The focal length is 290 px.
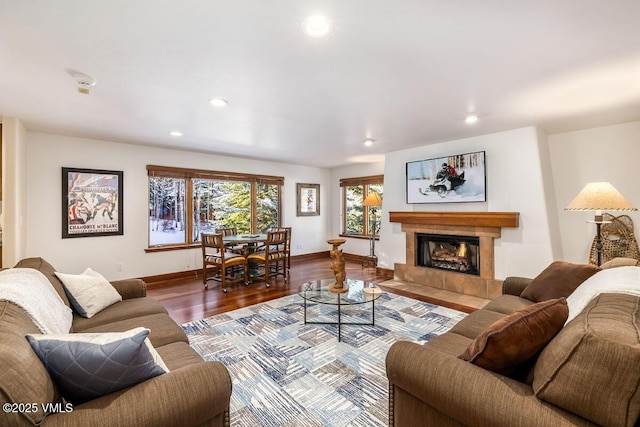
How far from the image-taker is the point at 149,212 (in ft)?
15.9

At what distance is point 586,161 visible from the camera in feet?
12.3

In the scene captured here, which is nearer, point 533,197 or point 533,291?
point 533,291

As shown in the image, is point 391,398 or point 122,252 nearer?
point 391,398

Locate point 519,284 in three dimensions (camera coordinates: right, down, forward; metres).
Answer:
(1.80, 0.64, 2.61)

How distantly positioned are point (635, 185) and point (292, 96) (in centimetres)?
416

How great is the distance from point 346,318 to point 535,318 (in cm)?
223

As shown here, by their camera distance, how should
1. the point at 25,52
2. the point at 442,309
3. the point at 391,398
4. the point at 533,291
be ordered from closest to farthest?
the point at 391,398 → the point at 25,52 → the point at 533,291 → the point at 442,309

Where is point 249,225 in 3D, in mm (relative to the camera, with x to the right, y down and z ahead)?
(-1490, 254, 6117)

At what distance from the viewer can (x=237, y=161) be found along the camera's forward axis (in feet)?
19.2

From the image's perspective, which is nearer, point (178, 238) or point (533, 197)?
point (533, 197)

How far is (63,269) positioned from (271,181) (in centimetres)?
374

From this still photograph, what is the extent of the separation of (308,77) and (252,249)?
11.7ft

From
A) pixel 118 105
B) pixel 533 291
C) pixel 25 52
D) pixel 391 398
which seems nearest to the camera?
pixel 391 398

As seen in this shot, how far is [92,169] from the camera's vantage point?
430cm

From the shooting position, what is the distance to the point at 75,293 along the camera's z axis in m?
2.07

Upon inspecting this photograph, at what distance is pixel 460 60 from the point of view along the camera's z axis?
2035mm

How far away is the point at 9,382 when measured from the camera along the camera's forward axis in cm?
82

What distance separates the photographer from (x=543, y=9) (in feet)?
4.96

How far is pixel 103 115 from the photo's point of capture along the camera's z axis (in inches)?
125

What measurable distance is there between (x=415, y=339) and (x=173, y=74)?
3.06 meters

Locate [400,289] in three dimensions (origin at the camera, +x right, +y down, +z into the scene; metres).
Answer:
(1.24, 1.17, 4.46)

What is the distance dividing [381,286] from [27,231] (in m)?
5.03
